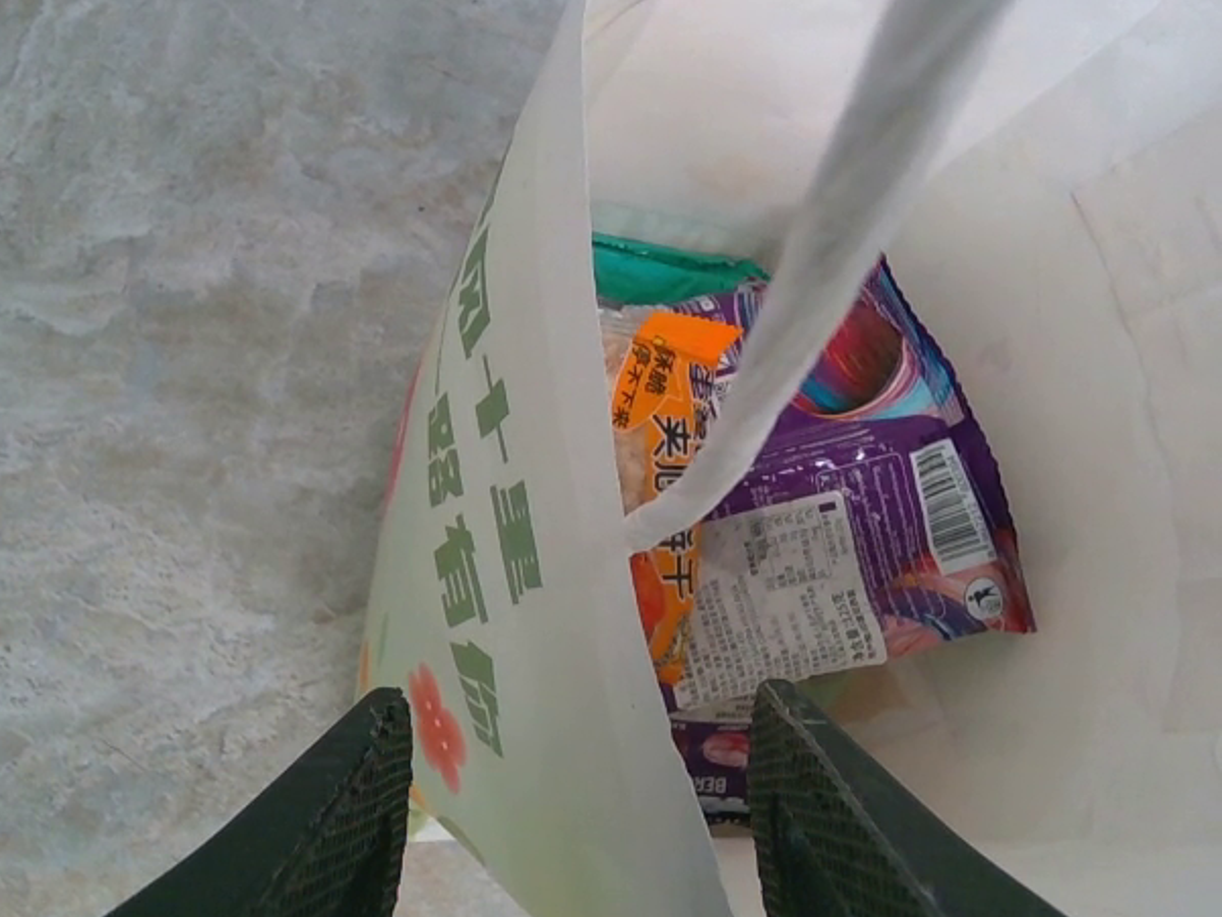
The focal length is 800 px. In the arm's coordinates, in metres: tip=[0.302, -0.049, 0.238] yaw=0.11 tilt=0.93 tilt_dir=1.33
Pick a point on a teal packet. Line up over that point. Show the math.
Teal packet: pixel (661, 269)
Where the gripper would land: (316, 748)
Offset right in the picture ≈ 0.081 m
Offset up in the picture ≈ 0.153 m
Picture right, in the arm's axes = (cos(yaw), sin(yaw)) = (cos(0.11), sin(0.11)) = (0.994, 0.110)
Picture up, in the arm's axes = (-sin(yaw), cos(yaw)) = (-0.110, 0.994)
Move = offset right × picture right + offset up × picture up = 0.081 × (0.994, 0.110) + 0.153 × (-0.110, 0.994) = (0.064, 0.161) m
New position = tip + move = (0.302, -0.049) + (0.064, 0.161) = (0.366, 0.112) m
Distance to move = √(0.064² + 0.161²) = 0.173 m
Lined up before moving (within 0.02 m)? 0.173 ≥ 0.02, so no
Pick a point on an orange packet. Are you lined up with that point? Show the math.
Orange packet: pixel (655, 399)
Where the gripper would land: (316, 748)
Offset right in the picture ≈ 0.053 m
Offset up in the picture ≈ 0.083 m
Picture right, in the arm's axes = (cos(yaw), sin(yaw)) = (cos(0.11), sin(0.11)) = (0.994, 0.110)
Picture up, in the arm's axes = (-sin(yaw), cos(yaw)) = (-0.110, 0.994)
Move = offset right × picture right + offset up × picture up = 0.053 × (0.994, 0.110) + 0.083 × (-0.110, 0.994) = (0.044, 0.088) m
New position = tip + move = (0.302, -0.049) + (0.044, 0.088) = (0.346, 0.039) m
Distance to move = √(0.044² + 0.088²) = 0.098 m
Lined up (within 0.02 m)? 0.098 ≥ 0.02, so no
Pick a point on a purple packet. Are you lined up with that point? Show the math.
Purple packet: pixel (897, 531)
Where the gripper would land: (316, 748)
Offset right in the picture ≈ 0.130 m
Offset up in the picture ≈ 0.056 m
Picture right, in the arm's axes = (cos(yaw), sin(yaw)) = (cos(0.11), sin(0.11)) = (0.994, 0.110)
Picture up, in the arm's axes = (-sin(yaw), cos(yaw)) = (-0.110, 0.994)
Move = offset right × picture right + offset up × picture up = 0.130 × (0.994, 0.110) + 0.056 × (-0.110, 0.994) = (0.123, 0.070) m
New position = tip + move = (0.302, -0.049) + (0.123, 0.070) = (0.425, 0.021) m
Distance to move = √(0.123² + 0.070²) = 0.142 m
Lined up (within 0.02 m)? 0.142 ≥ 0.02, so no
